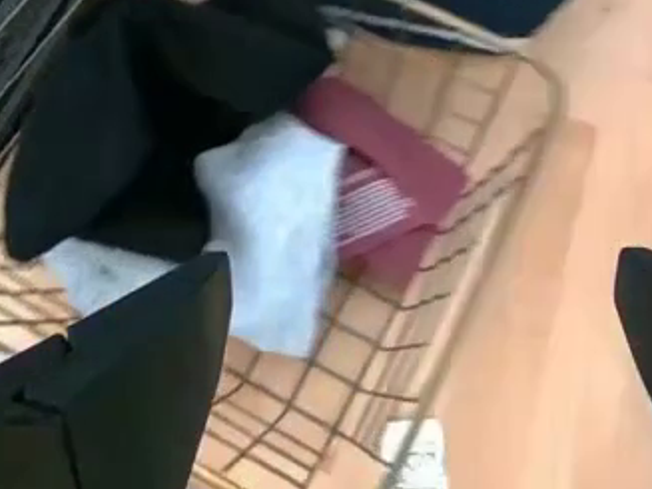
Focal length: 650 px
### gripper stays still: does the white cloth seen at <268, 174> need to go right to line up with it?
Yes

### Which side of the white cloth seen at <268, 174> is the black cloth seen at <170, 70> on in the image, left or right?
left

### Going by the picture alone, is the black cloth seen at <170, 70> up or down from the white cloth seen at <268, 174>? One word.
up

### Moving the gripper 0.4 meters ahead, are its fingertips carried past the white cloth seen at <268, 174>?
Yes

